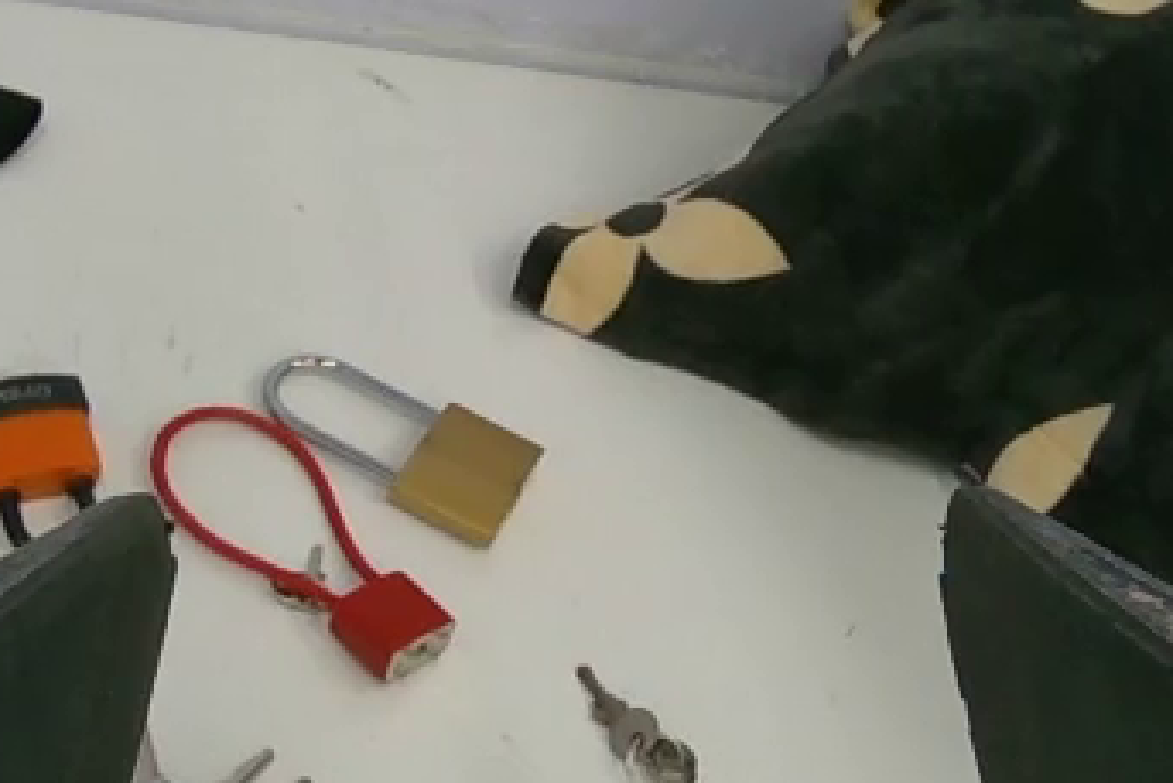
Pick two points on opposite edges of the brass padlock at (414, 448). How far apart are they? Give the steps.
True span ≈ 11.6 cm
Edges: (272, 373), (514, 501)
Span in pixels = sqrt((514 - 272)^2 + (501 - 373)^2) = 274 px
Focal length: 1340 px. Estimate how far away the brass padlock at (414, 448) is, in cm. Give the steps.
Depth = focal length * true span / span in pixels = 1340 * 11.6 / 274 = 56.7 cm
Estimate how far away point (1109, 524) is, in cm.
58.5
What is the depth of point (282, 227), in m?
0.62
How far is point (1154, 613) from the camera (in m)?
0.10
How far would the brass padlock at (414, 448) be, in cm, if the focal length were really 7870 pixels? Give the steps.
Depth = focal length * true span / span in pixels = 7870 * 11.6 / 274 = 333.2 cm
